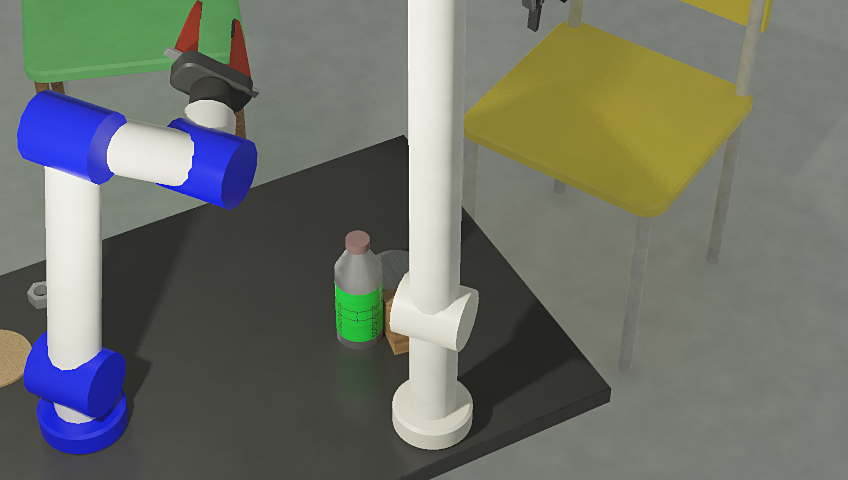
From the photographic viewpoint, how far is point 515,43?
4179 mm

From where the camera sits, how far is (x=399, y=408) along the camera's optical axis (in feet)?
6.868

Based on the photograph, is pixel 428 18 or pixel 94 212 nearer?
pixel 428 18

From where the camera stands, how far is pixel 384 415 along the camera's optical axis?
2.131 m

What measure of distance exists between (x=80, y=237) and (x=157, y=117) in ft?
6.831

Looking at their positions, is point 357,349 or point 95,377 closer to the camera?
point 95,377

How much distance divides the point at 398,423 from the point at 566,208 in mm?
1731

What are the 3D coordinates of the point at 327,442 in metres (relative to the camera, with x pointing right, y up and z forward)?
(-0.118, -0.248, 2.099)

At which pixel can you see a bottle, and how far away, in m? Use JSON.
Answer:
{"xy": [358, 294], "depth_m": 2.137}

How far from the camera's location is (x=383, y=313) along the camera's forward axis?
87.06 inches

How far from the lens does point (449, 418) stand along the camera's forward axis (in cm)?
208.3

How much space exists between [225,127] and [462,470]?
4.706 ft

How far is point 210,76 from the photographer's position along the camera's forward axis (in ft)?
6.574

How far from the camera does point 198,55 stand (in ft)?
6.566

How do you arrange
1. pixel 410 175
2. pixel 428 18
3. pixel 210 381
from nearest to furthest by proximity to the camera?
pixel 428 18
pixel 410 175
pixel 210 381

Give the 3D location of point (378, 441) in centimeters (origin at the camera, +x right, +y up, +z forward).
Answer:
(-5.6, -24.7, 210.1)

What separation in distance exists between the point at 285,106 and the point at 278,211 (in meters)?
1.634

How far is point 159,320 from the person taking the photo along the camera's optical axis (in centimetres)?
224.2
